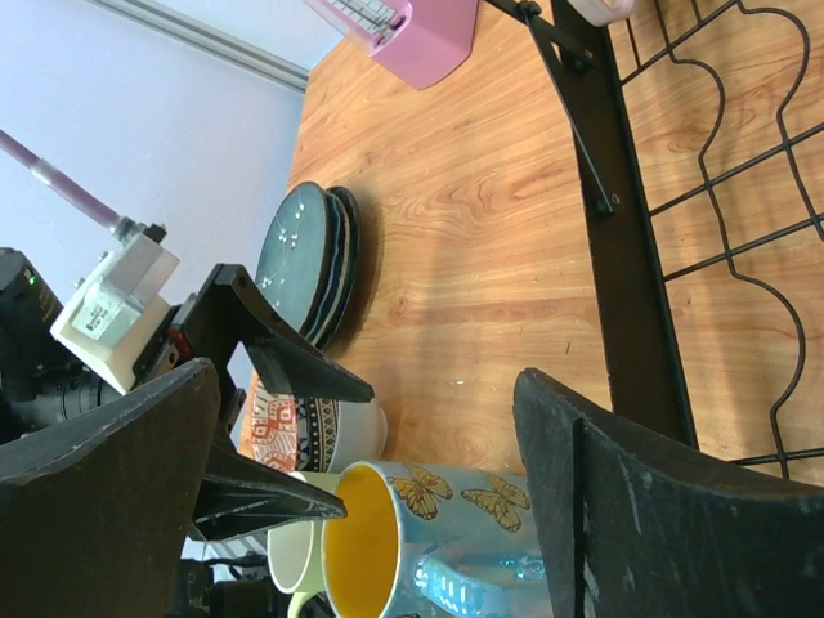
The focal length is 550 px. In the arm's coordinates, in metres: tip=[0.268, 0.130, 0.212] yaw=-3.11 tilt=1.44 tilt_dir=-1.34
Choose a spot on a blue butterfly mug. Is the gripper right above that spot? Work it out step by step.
Blue butterfly mug: pixel (430, 547)
Spot straight below the gripper: (743, 449)
Gap right in the image: about -0.104 m
Gap up in the image: about -0.039 m
Image right, in the arm's axes = (cos(yaw), sin(yaw)) = (cos(-3.11), sin(-3.11)) = (-1.000, -0.032)
Image up, in the arm's axes = (-sin(yaw), cos(yaw)) = (0.032, -1.000)
Move = gap right * image right + gap up * image up = -0.104 * (-1.000, -0.032) + (-0.039) * (0.032, -1.000) = (0.103, 0.042) m
Goal = tip + move = (0.268, 0.130) + (0.103, 0.042) = (0.371, 0.172) m
Distance to move = sqrt(0.103^2 + 0.042^2) = 0.111 m
Lined up (within 0.02 m)? 0.111 >= 0.02, so no
